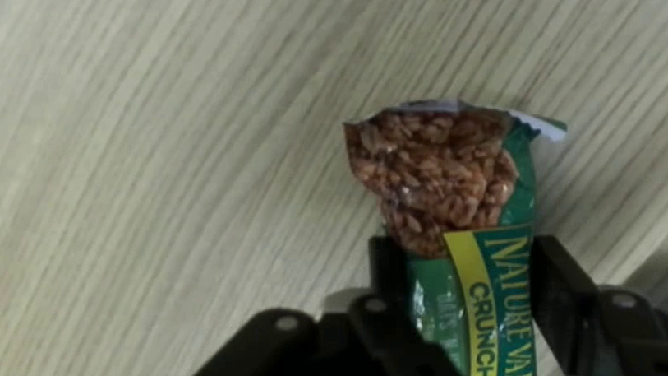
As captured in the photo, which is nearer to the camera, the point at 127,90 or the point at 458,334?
the point at 458,334

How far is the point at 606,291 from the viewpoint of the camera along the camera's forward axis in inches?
4.87

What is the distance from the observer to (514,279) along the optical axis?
15.4 cm

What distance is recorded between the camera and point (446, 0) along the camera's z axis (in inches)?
6.54

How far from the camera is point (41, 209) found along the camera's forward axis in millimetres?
188

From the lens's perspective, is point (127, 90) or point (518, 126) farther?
point (127, 90)

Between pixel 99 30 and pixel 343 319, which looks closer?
pixel 343 319

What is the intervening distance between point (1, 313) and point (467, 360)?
150 millimetres

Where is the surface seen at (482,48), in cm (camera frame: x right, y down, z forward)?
(4.2, -3.9, 16.8)

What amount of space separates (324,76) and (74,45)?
2.83 inches

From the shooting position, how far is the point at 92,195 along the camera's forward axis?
18.6 centimetres

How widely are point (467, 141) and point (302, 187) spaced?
5.3cm

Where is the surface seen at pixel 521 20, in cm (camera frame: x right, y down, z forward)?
(5.2, -4.6, 16.6)

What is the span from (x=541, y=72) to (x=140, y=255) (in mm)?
132

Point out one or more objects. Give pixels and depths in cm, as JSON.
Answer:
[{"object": "green granola bar", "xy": [441, 188], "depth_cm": 15.3}]

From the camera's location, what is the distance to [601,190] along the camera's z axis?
0.17 meters

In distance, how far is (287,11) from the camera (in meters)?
0.17

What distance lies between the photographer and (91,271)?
19.2 centimetres
